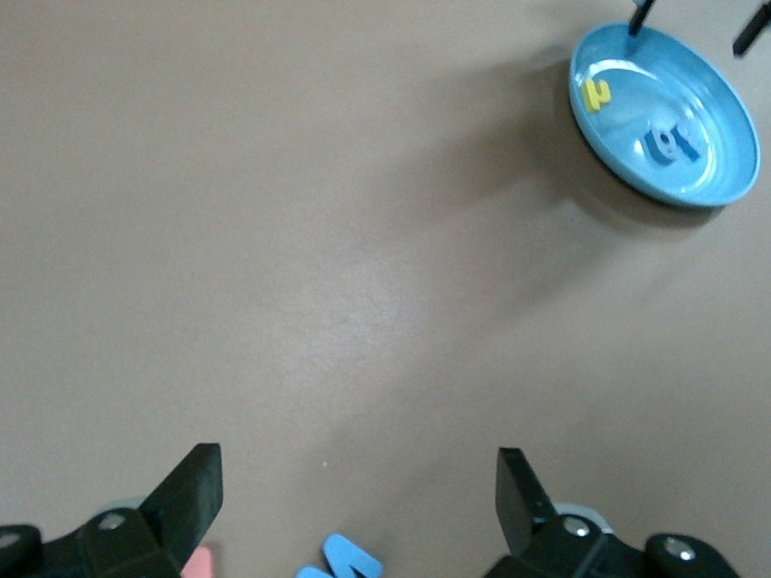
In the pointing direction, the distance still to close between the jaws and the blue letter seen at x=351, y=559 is 61mm.
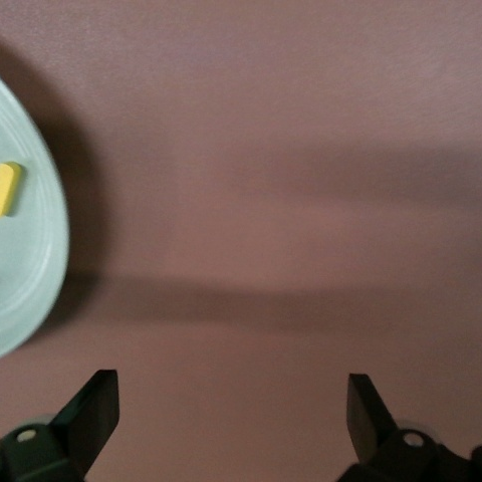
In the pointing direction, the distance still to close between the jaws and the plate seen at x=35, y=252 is 62mm.
